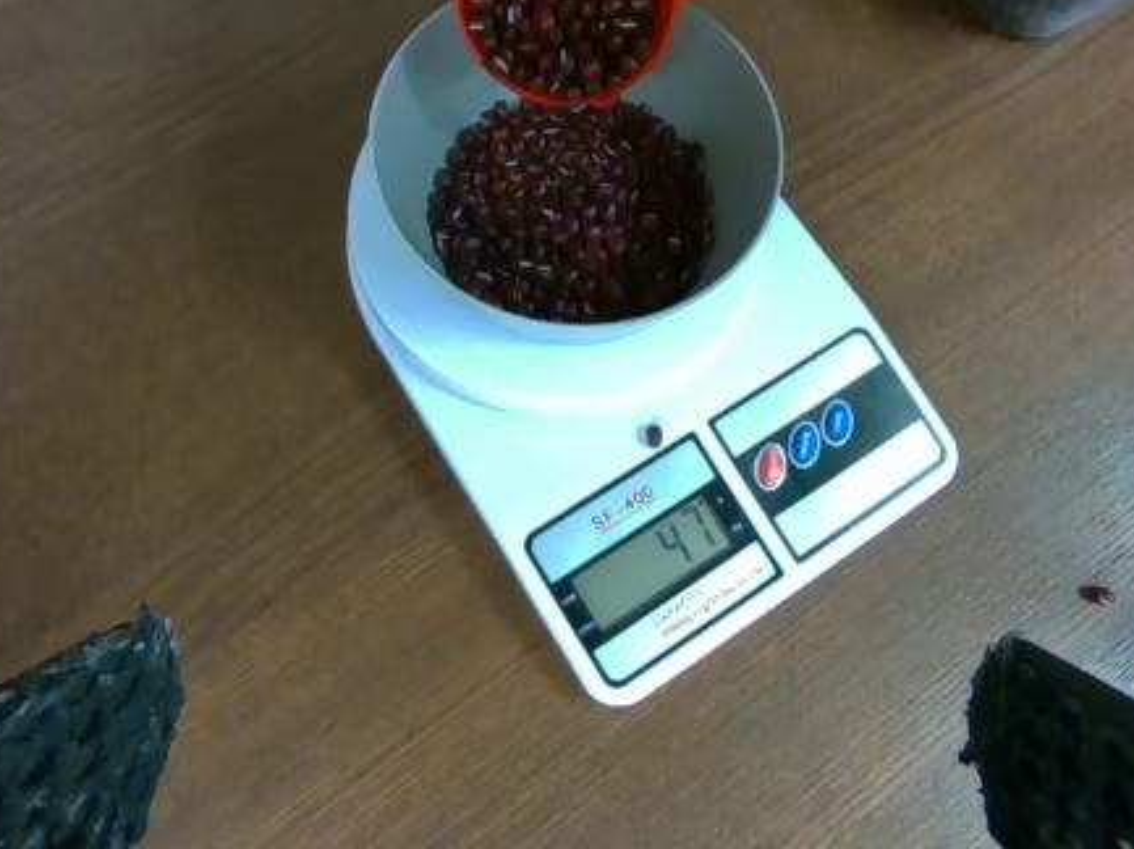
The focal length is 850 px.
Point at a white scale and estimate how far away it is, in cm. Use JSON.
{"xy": [661, 538], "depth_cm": 27.7}
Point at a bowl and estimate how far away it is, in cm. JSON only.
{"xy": [703, 90], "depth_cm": 27.4}
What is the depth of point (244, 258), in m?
0.32
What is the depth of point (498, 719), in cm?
27.5
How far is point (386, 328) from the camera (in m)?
0.28
